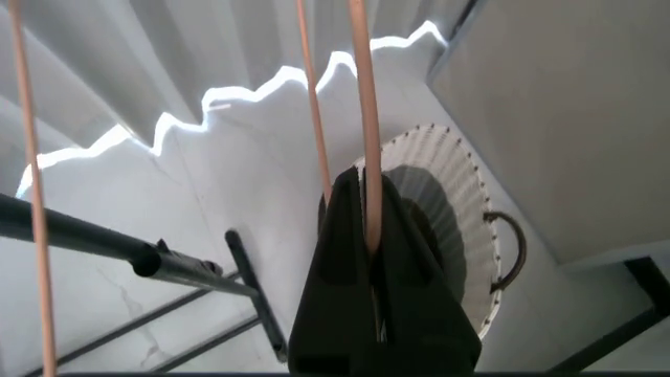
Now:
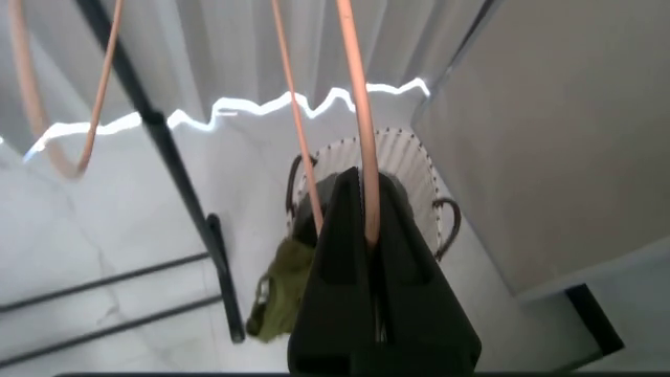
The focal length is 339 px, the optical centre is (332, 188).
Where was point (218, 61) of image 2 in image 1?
[197, 55]
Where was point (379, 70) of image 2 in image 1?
[384, 23]
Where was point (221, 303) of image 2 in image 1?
[260, 324]
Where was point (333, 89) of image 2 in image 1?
[333, 54]
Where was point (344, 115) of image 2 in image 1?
[349, 82]
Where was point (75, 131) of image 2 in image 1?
[58, 160]
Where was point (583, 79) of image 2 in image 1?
[665, 24]
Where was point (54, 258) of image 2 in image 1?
[78, 305]
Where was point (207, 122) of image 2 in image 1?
[200, 121]
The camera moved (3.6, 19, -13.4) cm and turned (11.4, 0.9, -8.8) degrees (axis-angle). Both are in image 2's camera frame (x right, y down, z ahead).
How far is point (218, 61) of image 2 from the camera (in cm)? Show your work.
In image 1: (197, 55)
Lens distortion: small
With the camera's turn undone = (197, 55) rotated by (-11.4, -0.9, 8.8) degrees = (215, 109)
Parallax in y = 109 - 61 = 48 px
Pixels from centre = 109 - 188 = -79 px
Depth = (focal length * move down - pixels from centre * move ahead) / parallax = (339 * 19 - (-79) * (-13.4)) / 48 = (6441 - 1058.6) / 48 = 5382.4 / 48 = 112.1 cm
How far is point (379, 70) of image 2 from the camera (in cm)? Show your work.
In image 1: (384, 23)
Lens distortion: small
With the camera's turn undone = (384, 23) rotated by (-11.4, -0.9, 8.8) degrees = (393, 109)
Parallax in y = 109 - 70 = 39 px
Pixels from centre = 109 - 188 = -79 px
Depth = (focal length * move down - pixels from centre * move ahead) / parallax = (339 * 19 - (-79) * (-13.4)) / 39 = (6441 - 1058.6) / 39 = 5382.4 / 39 = 138.0 cm
